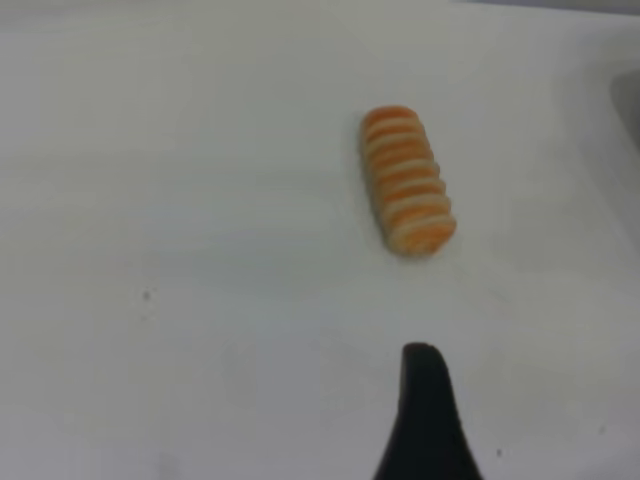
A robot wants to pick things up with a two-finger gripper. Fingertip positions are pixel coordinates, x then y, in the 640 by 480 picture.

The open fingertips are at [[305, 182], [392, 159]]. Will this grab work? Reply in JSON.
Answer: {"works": false, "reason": "finger_hits_object"}

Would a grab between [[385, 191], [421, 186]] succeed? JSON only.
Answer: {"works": false, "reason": "too_narrow"}

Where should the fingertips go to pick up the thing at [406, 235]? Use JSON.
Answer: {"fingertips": [[356, 193], [449, 184]]}

